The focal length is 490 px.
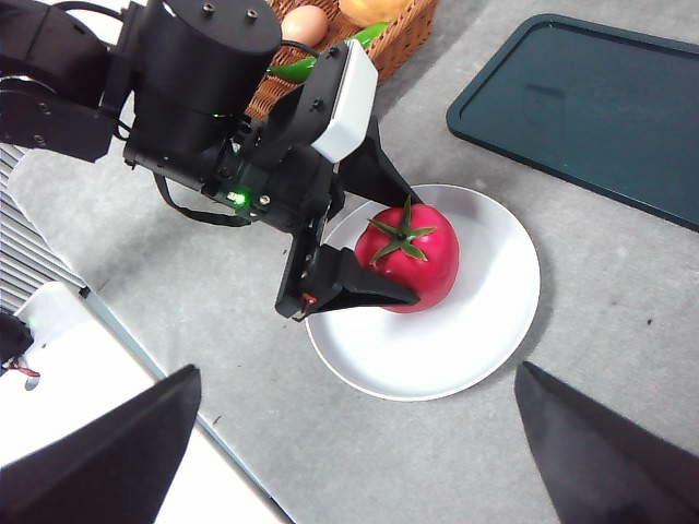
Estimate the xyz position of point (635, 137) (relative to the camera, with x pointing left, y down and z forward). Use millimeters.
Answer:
(-220, -99, 394)

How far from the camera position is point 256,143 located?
0.27 meters

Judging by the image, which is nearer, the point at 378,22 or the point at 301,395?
the point at 301,395

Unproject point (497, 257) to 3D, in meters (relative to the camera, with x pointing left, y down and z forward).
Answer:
(-0.109, -0.003, 0.384)

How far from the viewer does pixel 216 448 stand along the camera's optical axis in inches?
15.55

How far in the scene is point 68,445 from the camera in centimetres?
8.3

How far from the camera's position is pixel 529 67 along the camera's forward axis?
468 mm

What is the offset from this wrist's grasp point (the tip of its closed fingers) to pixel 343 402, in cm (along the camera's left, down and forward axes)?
(1.2, 7.8, 25.2)

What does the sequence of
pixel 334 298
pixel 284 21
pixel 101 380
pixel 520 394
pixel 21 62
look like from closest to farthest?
1. pixel 520 394
2. pixel 21 62
3. pixel 334 298
4. pixel 101 380
5. pixel 284 21

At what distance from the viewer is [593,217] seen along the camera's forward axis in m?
0.38

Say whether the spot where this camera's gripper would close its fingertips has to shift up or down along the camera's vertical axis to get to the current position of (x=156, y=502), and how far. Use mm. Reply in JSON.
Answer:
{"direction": "down", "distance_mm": 20}

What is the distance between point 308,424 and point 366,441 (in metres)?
0.05

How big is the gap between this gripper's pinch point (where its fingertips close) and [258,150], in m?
0.18

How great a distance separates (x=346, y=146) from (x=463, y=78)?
29.5 cm

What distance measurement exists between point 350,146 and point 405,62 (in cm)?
32.7

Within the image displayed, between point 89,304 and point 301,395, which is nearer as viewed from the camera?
point 301,395

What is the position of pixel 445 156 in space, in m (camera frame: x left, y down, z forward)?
(-0.080, -0.096, 0.456)

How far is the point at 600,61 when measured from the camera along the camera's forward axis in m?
0.44

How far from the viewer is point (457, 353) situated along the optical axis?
1.181ft

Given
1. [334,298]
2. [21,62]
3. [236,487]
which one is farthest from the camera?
[236,487]

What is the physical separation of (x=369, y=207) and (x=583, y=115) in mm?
198

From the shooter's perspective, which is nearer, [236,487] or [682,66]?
[236,487]

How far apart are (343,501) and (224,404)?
131mm

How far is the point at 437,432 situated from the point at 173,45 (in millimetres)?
282

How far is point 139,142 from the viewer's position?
0.26 metres

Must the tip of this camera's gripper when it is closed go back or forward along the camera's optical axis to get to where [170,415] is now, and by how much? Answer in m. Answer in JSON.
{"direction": "back", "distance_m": 0.018}

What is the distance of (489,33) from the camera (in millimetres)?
513
